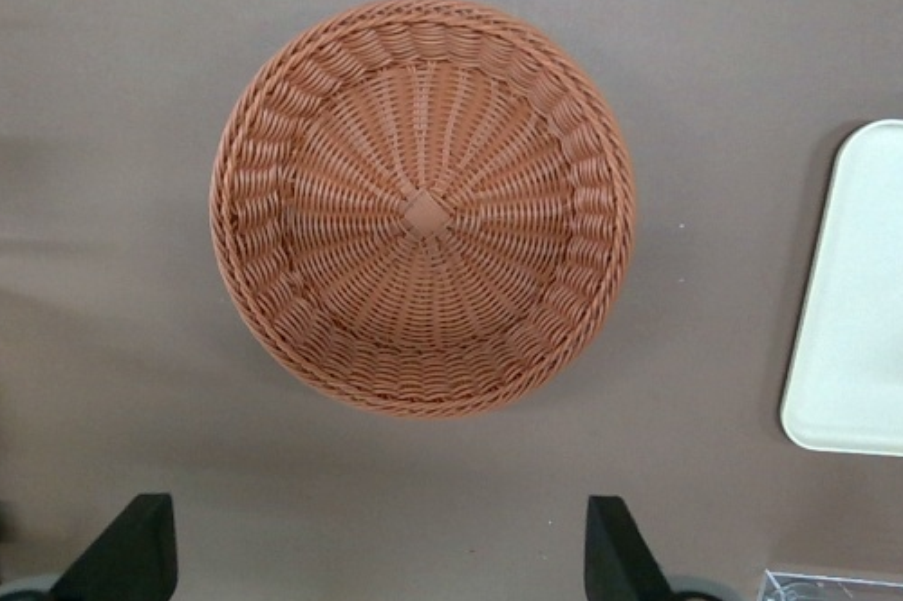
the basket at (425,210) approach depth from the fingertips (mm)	369
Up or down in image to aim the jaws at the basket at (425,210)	up
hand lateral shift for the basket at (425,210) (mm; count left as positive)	-5
